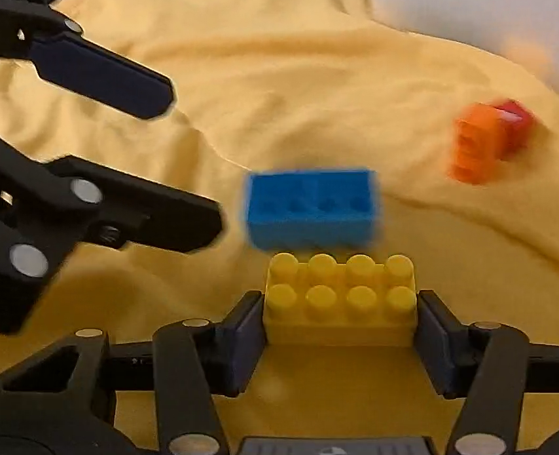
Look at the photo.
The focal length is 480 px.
The estimated depth of the surface at (243, 131) from the camera is 9.5 inches.
Going straight from the surface at (541, 328) to the surface at (221, 338) covers 4.5 inches.
In the real scene, the surface at (33, 31) and the surface at (267, 22) are separated by 8.1 inches, point to point.
Checking the surface at (541, 328) against the surface at (95, 117), the farther from the camera turns out to be the surface at (95, 117).
From the viewpoint of this photo, the surface at (267, 22) is 12.3 inches away.
The depth of the surface at (221, 338) is 4.2 inches.
The surface at (496, 124) sits 7.6 inches from the camera.
